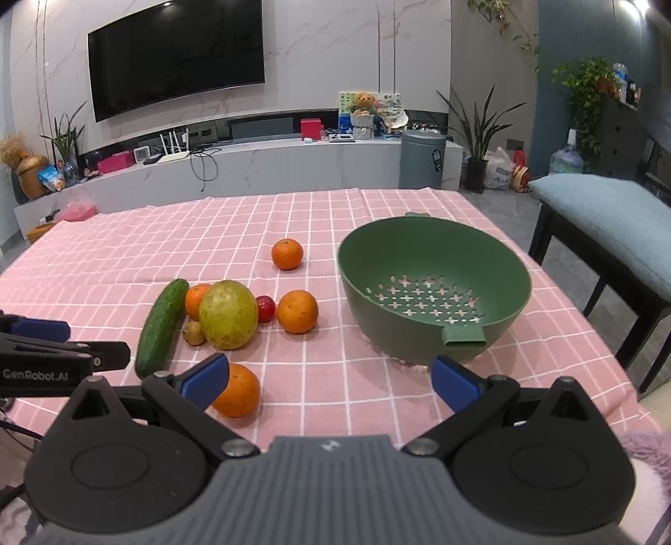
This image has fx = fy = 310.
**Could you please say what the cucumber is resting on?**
The cucumber is resting on the pink checked tablecloth.

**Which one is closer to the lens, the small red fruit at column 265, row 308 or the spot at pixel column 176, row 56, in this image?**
Should be the small red fruit at column 265, row 308.

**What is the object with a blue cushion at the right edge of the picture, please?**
It is a dark seat, like a chair or bench, with a light blue cushion.

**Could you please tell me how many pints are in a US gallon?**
There are eight pints in a US gallon.

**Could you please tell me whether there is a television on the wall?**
Yes, there is.

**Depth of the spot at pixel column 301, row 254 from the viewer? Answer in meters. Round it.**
Looks like 0.43 meters.

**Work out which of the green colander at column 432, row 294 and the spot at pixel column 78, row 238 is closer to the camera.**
Pretty sure it's the green colander at column 432, row 294.

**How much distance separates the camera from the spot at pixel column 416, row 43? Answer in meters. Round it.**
1.54 meters, roughly.

